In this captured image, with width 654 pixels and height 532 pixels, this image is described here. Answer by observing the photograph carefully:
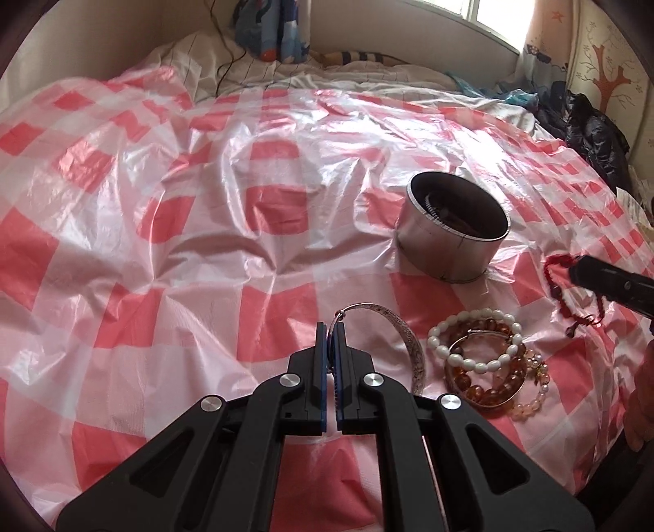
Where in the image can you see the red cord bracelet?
(552, 270)

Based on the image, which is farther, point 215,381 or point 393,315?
point 393,315

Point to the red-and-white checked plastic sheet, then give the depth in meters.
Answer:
(266, 229), 0.207 meters

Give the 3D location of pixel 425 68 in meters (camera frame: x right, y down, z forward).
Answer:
(0.434, -0.855, 0.772)

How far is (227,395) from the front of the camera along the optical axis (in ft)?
0.365

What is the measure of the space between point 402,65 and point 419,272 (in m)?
1.044

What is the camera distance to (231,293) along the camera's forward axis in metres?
0.162

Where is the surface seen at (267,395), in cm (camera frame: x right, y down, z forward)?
(-1.8, 4.0, 7.0)

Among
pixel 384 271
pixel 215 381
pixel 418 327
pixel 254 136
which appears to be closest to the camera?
pixel 215 381

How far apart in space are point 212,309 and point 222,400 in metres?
0.091

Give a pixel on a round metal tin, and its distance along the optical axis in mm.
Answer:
(450, 242), 166 mm

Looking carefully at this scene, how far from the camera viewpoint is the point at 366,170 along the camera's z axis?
26.9 centimetres

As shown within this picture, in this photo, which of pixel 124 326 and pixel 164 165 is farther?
pixel 164 165

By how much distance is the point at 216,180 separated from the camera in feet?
0.747

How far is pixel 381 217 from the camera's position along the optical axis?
0.227 m

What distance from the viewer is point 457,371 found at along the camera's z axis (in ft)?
0.441

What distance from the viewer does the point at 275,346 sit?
0.138 meters

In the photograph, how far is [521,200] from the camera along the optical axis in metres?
0.280

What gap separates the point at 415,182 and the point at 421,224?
0.052 metres

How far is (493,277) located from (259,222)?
214 millimetres

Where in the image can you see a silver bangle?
[411,342]
